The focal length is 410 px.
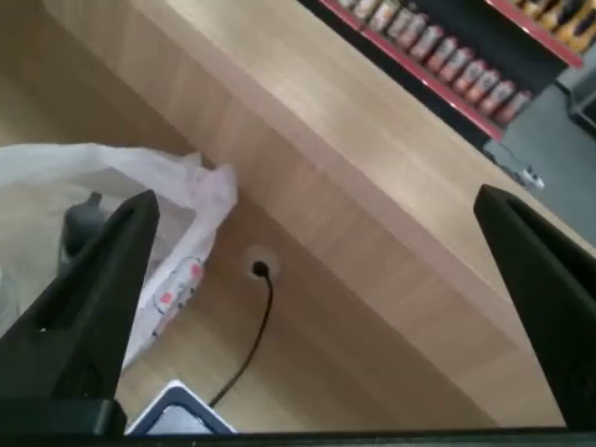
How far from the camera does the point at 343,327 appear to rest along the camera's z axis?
1.593ft

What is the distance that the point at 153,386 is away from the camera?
14.34 inches

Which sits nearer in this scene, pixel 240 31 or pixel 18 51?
pixel 240 31

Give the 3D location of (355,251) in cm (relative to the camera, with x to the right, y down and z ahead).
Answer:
(6.7, 3.2, 48.0)

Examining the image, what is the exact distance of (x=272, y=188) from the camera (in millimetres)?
504

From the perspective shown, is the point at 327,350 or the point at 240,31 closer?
the point at 240,31

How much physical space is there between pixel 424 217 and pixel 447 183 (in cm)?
4.5

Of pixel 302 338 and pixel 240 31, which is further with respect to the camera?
pixel 302 338

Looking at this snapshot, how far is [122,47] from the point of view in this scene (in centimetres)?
52.6

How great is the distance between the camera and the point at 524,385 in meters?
0.44

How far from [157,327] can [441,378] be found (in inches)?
13.54

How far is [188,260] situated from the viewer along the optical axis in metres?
0.41

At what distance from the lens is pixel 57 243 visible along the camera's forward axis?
1.261 feet

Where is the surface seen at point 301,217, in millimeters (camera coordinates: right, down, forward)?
(3, -8, 503)

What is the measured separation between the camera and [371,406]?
44.6 centimetres

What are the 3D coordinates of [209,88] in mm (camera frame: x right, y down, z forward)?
(-107, -162, 482)

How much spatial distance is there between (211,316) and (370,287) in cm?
19.4

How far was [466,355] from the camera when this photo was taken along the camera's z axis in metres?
0.47

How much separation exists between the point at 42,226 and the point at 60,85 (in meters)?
0.23

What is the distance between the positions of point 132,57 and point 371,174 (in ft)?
1.40

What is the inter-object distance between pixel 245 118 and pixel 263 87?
0.741 ft
